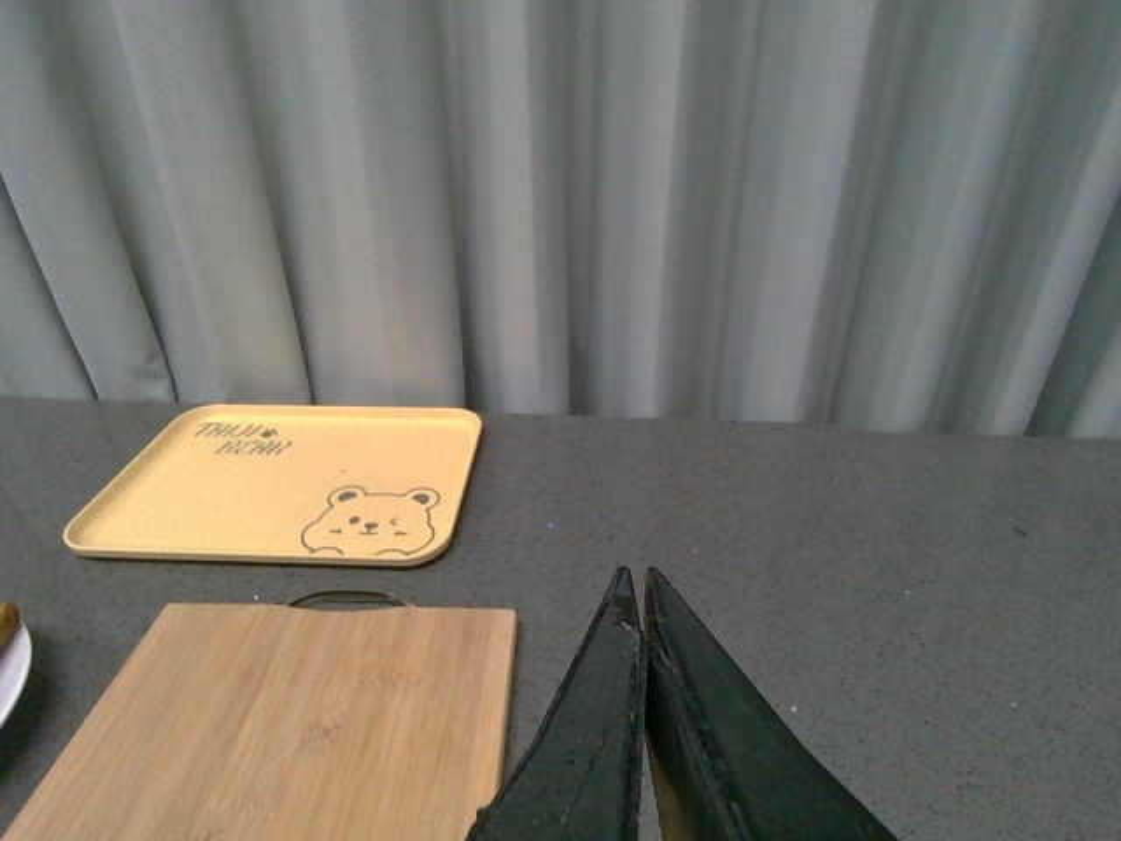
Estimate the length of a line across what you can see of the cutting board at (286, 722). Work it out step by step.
Real size ≈ 23.5 cm
Edges: (84, 722), (505, 722)
Apparent size = 505 - 84 = 421 px
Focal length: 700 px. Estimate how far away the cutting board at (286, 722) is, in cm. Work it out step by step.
Depth = focal length * real size / apparent size = 700 * 23.5 / 421 = 39.1 cm
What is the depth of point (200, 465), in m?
0.638
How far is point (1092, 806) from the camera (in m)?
0.356
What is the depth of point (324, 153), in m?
0.591
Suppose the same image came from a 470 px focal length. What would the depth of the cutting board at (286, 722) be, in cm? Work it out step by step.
Depth = focal length * real size / apparent size = 470 * 23.5 / 421 = 26.2 cm
